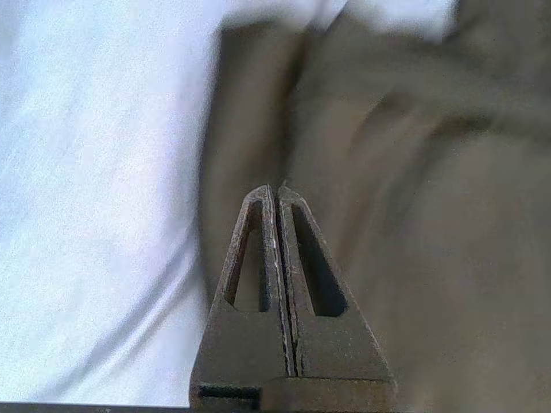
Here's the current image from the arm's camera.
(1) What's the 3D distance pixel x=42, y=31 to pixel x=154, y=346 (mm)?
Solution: 230 millimetres
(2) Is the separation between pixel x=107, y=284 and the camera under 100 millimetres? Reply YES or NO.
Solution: NO
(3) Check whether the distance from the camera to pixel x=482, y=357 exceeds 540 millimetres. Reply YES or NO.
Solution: NO
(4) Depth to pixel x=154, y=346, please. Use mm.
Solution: 255 millimetres
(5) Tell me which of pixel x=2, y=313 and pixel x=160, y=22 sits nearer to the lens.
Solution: pixel x=2, y=313
